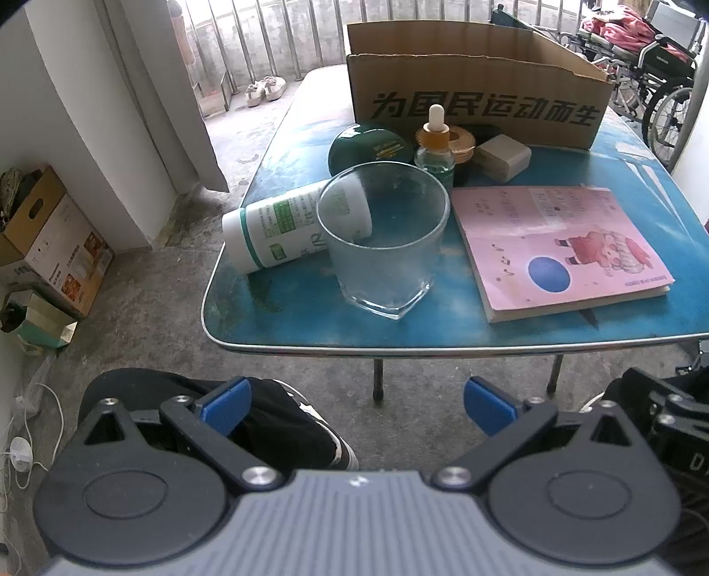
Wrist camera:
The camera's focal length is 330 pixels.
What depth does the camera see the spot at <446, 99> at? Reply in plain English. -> 291 mm, roughly.
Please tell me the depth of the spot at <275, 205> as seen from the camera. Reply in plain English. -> Maybe 234 mm.
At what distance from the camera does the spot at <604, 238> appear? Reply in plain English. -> The spot at <604, 238> sits about 241 mm away.
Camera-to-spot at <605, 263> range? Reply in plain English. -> Estimated at 225 mm.
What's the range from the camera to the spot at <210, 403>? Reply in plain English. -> 101 mm from the camera.
